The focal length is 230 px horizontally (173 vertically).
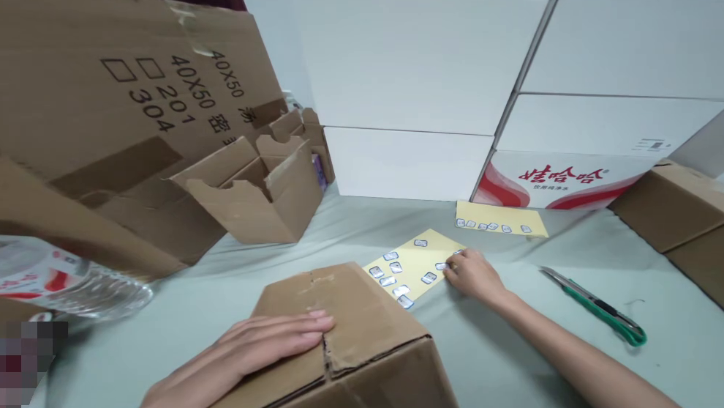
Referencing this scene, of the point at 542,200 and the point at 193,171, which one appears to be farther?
the point at 542,200

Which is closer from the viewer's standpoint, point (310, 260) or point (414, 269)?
point (414, 269)

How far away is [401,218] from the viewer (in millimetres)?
544

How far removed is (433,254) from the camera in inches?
16.84

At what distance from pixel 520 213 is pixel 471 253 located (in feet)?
0.924

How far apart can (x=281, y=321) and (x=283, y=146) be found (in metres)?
0.481

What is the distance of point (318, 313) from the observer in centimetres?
16.2

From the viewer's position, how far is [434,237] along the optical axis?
0.472 metres

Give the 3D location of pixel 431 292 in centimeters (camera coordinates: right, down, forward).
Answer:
(11.7, 19.7, 35.4)

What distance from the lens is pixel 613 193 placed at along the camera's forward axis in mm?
468

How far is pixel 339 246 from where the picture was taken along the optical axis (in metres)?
0.477

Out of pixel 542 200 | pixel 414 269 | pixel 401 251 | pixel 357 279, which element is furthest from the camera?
pixel 542 200

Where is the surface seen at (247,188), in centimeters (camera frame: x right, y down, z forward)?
(-16.1, -2.7, 37.9)

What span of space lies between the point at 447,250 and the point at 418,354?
35.7 cm

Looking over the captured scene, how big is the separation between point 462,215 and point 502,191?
0.126m

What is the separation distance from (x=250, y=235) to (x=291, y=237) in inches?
2.82

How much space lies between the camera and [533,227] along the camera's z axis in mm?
476

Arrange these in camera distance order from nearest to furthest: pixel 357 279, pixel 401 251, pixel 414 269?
1. pixel 357 279
2. pixel 414 269
3. pixel 401 251

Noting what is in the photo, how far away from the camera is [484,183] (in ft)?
1.703

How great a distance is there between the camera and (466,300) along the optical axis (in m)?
0.332

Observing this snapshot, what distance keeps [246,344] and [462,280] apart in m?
0.293

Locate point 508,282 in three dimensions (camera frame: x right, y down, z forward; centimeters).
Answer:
(26.2, 18.6, 35.7)
